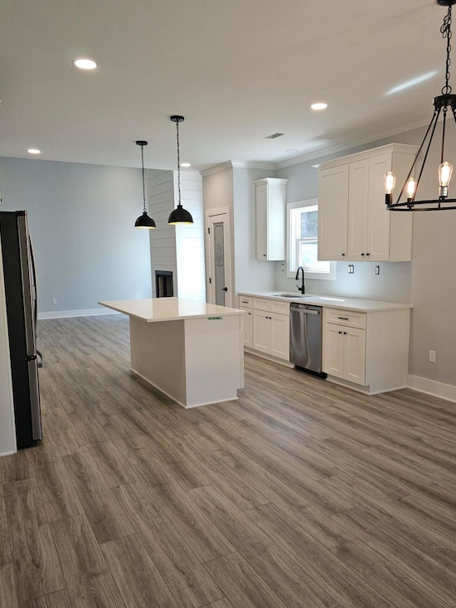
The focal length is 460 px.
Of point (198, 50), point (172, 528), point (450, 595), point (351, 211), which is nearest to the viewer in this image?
point (450, 595)

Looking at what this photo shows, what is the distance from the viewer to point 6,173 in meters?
9.18

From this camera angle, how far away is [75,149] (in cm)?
588

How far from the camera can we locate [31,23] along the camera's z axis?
265 cm

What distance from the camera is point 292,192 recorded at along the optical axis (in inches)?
251

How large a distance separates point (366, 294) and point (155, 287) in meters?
4.72

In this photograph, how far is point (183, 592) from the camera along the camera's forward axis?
6.25 ft

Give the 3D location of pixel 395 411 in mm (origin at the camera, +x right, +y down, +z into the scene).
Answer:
(1497, 966, 4047)

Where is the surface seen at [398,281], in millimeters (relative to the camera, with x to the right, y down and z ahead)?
(1811, -237, 4828)

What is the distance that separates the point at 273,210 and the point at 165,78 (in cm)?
323

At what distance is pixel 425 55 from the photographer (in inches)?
119

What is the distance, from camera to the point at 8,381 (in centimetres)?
326

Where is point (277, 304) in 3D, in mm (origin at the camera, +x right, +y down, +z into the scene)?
(624, 12, 5765)

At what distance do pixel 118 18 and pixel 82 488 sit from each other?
8.97ft

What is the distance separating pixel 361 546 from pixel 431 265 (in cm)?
305

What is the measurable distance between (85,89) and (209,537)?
3316 mm

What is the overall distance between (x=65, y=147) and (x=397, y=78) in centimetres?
401

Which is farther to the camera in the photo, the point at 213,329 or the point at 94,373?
the point at 94,373

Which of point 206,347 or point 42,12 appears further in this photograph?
point 206,347

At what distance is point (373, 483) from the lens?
2784mm

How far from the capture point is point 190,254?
25.4 feet

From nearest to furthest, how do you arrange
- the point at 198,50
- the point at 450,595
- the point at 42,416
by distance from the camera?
1. the point at 450,595
2. the point at 198,50
3. the point at 42,416

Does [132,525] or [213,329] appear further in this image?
[213,329]
